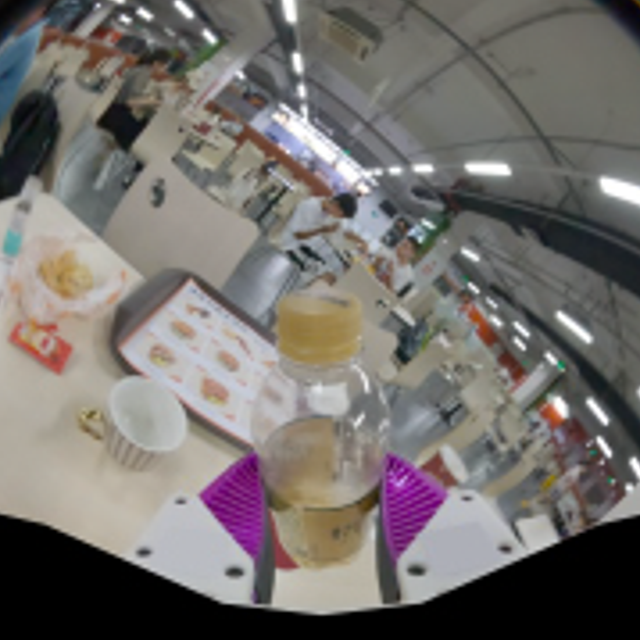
- What is the distance between the camera and the small white cup near <148, 412>, in mm? Number only.
= 262
- Find the depth of the printed menu sheet near <216, 355>. I need it in mm. Number only.
= 460
- Let me know the depth of the surface at <187, 244>. I need it in mm. Number only.
= 675
- In this picture, how far from the camera is the surface at <155, 184>, in mm? Number only.
= 608
